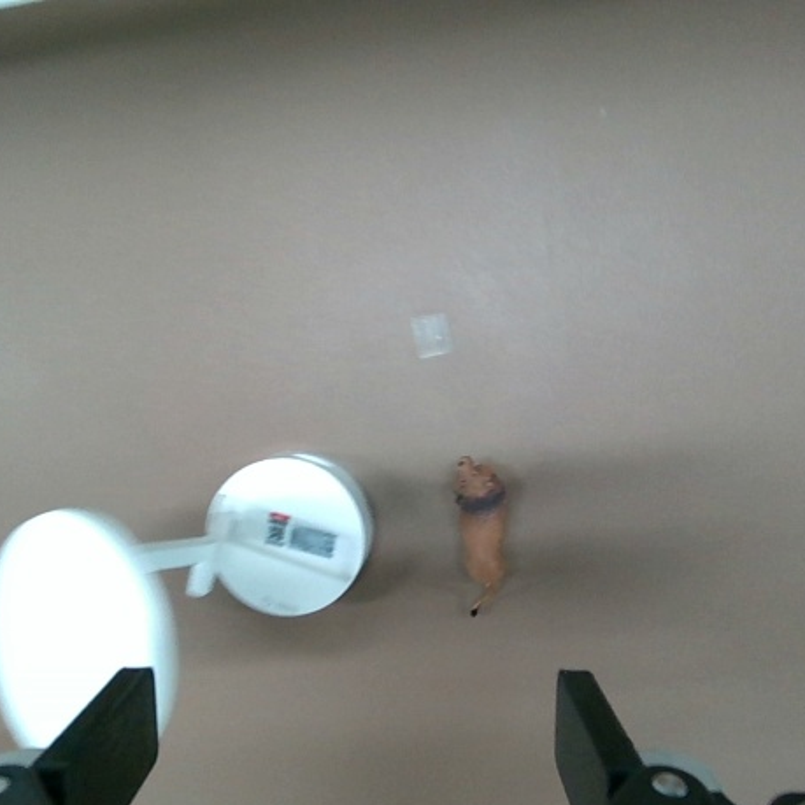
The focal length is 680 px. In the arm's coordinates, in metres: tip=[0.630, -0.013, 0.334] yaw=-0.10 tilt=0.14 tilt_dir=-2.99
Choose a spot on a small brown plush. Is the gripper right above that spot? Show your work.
Small brown plush: at (479, 491)
Spot straight below the gripper: (451, 454)
Offset right in the picture: about 0.022 m
Offset up in the picture: about -0.012 m
Picture right, in the arm's axes = (cos(yaw), sin(yaw)) = (cos(-0.10), sin(-0.10)) = (0.995, -0.100)
Picture up, in the arm's axes = (-sin(yaw), cos(yaw)) = (0.100, 0.995)
Move = offset right * picture right + offset up * picture up = 0.022 * (0.995, -0.100) + (-0.012) * (0.100, 0.995) = (0.021, -0.014) m
Target = tip + move = (0.630, -0.013) + (0.021, -0.014) = (0.651, -0.027) m
Distance to move = sqrt(0.021^2 + (-0.014)^2) = 0.025 m
Lined up (within 0.02 m)? 0.025 >= 0.02, so no
